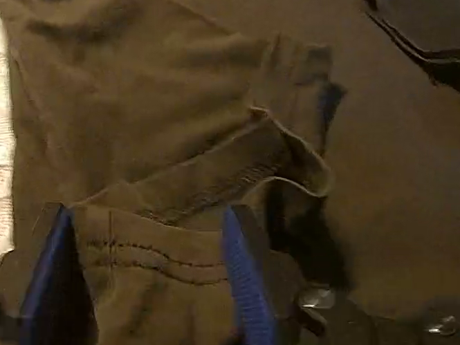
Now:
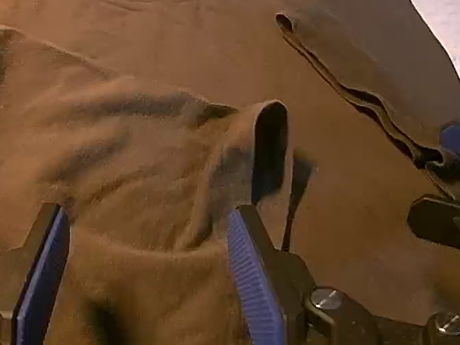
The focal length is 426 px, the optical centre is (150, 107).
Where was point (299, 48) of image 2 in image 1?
[381, 25]
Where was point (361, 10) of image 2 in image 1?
out of view
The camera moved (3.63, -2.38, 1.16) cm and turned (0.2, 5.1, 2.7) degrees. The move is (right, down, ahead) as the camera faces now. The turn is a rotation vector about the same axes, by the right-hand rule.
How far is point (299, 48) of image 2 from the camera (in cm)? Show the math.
In image 1: (381, 25)
Lens distortion: too large to triangulate
Estimated depth: about 25.2 cm
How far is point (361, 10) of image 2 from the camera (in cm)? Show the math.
In image 1: out of view, so can't triangulate
Estimated depth: about 29.1 cm
